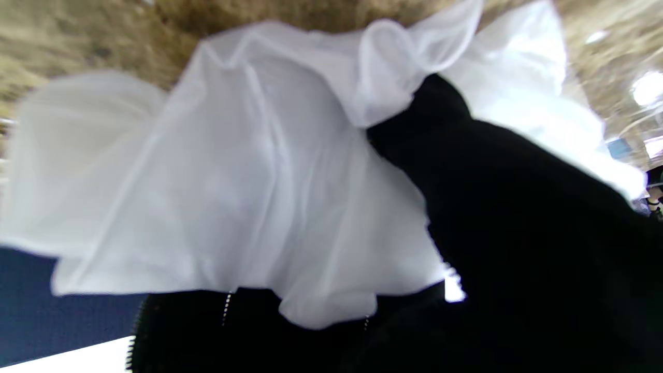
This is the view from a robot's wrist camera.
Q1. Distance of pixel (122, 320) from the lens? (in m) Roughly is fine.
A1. The depth is 0.17 meters.

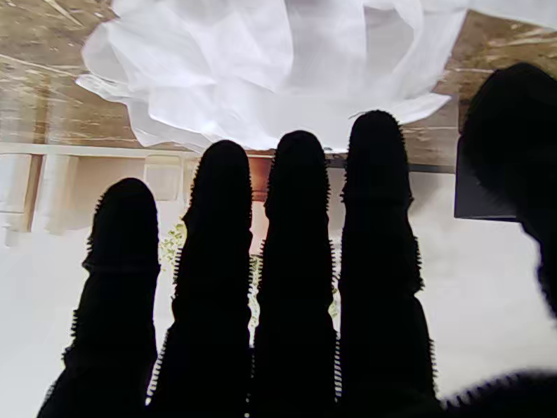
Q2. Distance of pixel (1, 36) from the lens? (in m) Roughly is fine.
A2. The depth is 0.21 meters.

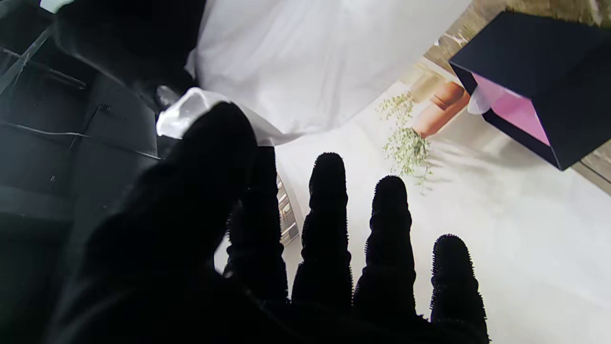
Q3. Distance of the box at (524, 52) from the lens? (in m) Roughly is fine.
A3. The depth is 0.24 meters.

